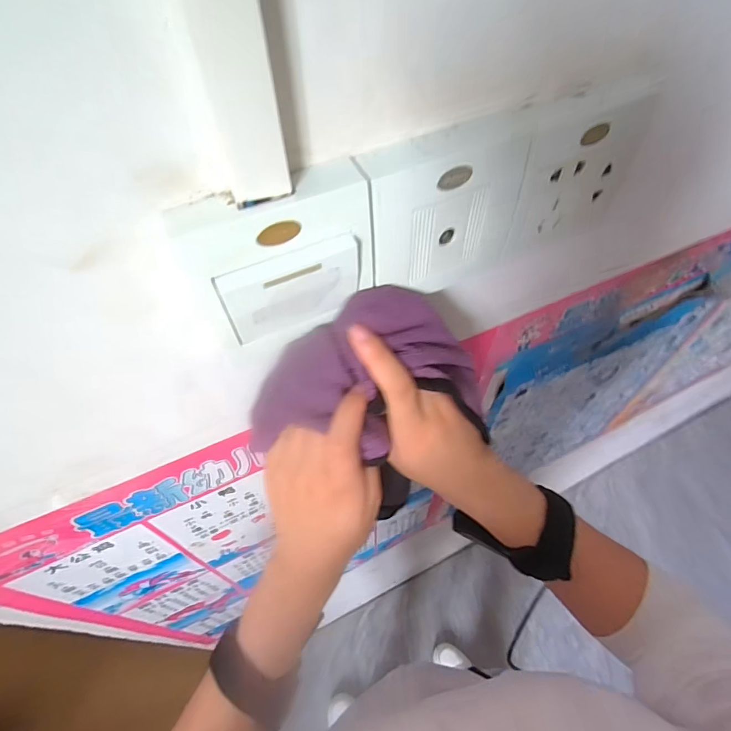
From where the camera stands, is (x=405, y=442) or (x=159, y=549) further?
(x=159, y=549)

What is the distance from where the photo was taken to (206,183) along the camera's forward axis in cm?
17.9

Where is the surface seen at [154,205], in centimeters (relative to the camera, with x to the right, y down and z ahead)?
(-8.5, -6.5, 17.5)

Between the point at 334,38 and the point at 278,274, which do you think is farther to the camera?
the point at 278,274

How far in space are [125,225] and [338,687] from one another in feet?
4.554

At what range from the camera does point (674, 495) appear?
1.404 meters

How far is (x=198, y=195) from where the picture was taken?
18.0 cm

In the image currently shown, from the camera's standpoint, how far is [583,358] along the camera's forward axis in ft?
1.719

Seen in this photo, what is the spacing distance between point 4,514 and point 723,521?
1.769m

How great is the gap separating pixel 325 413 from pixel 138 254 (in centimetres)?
11.9

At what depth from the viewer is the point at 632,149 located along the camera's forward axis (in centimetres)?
25.0

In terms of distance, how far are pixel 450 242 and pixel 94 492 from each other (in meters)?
0.288

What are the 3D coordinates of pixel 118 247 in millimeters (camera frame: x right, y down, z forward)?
(-106, -51, 186)

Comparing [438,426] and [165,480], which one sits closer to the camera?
[438,426]

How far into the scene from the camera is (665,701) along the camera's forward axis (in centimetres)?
26.5

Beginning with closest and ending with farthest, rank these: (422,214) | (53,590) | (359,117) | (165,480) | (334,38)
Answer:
1. (334,38)
2. (359,117)
3. (422,214)
4. (165,480)
5. (53,590)

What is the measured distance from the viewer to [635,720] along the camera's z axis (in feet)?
0.650

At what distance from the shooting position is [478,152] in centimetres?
20.3

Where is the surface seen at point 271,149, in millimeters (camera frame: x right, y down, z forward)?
(-36, -82, 164)

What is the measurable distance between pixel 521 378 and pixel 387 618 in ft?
3.496

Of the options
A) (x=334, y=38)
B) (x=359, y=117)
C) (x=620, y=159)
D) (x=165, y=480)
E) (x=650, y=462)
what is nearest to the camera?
(x=334, y=38)

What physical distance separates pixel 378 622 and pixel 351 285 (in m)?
1.300

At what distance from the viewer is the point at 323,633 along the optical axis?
1.198 meters
